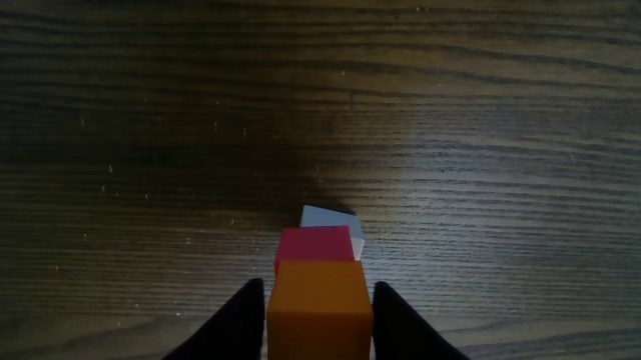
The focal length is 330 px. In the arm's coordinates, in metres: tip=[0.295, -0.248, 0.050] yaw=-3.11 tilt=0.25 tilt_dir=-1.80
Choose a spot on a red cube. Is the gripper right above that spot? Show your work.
Red cube: at (314, 245)
Going straight down, the gripper lands at: (314, 300)
Offset right in the image ≈ 0.000 m
Offset up in the image ≈ 0.010 m
Image right, in the arm's axes = (cos(yaw), sin(yaw)) = (cos(-3.11), sin(-3.11)) = (-1.000, -0.032)
Image up, in the arm's axes = (-sin(yaw), cos(yaw)) = (0.032, -1.000)
Move = offset right × image right + offset up × image up = 0.000 × (-1.000, -0.032) + 0.010 × (0.032, -1.000) = (0.000, -0.010) m
Goal = tip + move = (0.295, -0.248) + (0.000, -0.010) = (0.295, -0.258) m
Length of the move = √(0.000² + (-0.010)²) = 0.010 m
Lined up (within 0.02 m)? 0.010 < 0.02, so yes
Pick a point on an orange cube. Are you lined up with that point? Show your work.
Orange cube: at (319, 307)
Going straight down, the gripper lands at: (314, 300)
Offset right in the image ≈ 0.001 m
Offset up in the image ≈ 0.009 m, ignoring height (the point only appears below the landing spot because of the viewpoint)
Image right, in the arm's axes = (cos(yaw), sin(yaw)) = (cos(-3.11), sin(-3.11)) = (-1.000, -0.032)
Image up, in the arm's axes = (-sin(yaw), cos(yaw)) = (0.032, -1.000)
Move = offset right × image right + offset up × image up = 0.001 × (-1.000, -0.032) + 0.009 × (0.032, -1.000) = (-0.001, -0.009) m
Goal = tip + move = (0.295, -0.248) + (-0.001, -0.009) = (0.294, -0.257) m
Length of the move = √((-0.001)² + (-0.009)²) = 0.009 m
Lined up (within 0.02 m)? 0.009 < 0.02, so yes
